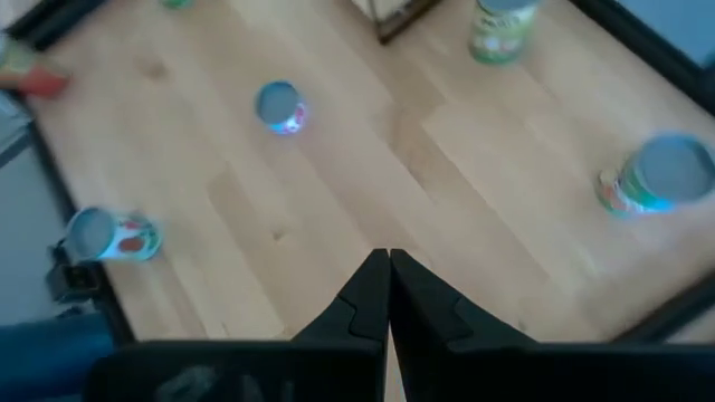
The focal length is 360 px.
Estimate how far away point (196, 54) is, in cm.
55.6
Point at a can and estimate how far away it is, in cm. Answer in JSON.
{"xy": [503, 21], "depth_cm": 37.3}
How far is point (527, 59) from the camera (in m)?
0.433
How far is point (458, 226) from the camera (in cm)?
41.6
